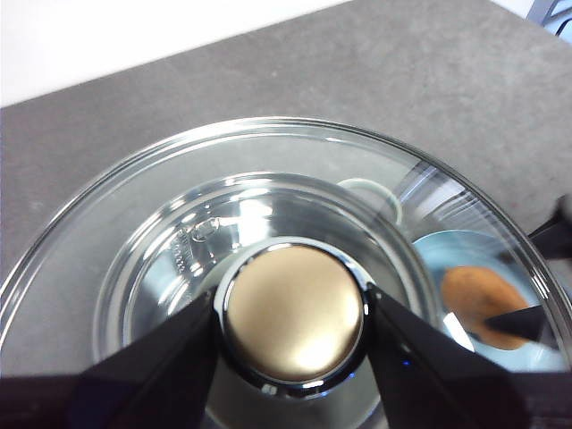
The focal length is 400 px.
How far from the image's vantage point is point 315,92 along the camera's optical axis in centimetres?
65.2

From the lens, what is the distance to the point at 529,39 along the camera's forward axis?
0.797 metres

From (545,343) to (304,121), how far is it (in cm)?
14.9

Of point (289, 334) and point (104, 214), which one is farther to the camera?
point (104, 214)

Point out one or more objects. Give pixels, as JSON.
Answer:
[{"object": "potato", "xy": [483, 299]}, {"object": "lid", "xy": [135, 259]}]

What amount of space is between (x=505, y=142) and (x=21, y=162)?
0.673 meters

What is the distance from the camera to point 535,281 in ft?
0.567

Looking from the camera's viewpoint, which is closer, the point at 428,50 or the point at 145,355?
the point at 145,355

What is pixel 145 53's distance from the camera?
25.90 inches

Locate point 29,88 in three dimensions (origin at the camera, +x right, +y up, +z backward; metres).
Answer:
(-0.375, 0.181, -0.581)

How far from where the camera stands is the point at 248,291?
11.1cm

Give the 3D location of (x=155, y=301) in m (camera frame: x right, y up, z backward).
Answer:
(-0.062, -0.039, -0.182)

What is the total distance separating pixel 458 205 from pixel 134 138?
0.477m

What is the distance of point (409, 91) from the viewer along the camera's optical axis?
67.1cm

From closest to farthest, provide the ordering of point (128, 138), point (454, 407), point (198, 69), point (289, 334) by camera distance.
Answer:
point (454, 407), point (289, 334), point (128, 138), point (198, 69)

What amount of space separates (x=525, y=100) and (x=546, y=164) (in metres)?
0.148

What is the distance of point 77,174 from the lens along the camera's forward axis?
51.6cm

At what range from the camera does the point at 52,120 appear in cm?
57.2
